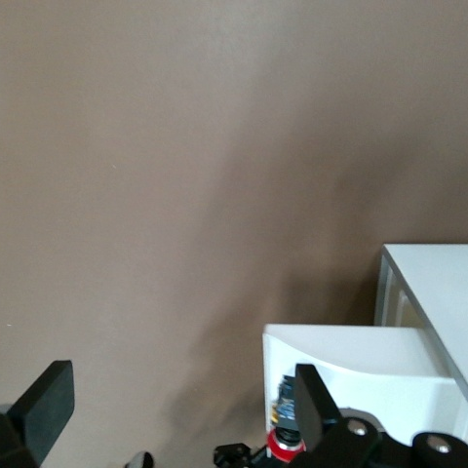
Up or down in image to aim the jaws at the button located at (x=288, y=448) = Down
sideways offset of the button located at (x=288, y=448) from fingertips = 8.5 centimeters right
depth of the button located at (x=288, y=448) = 35.7 centimeters
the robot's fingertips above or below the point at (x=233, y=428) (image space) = Above
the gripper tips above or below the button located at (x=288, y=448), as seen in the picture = Above
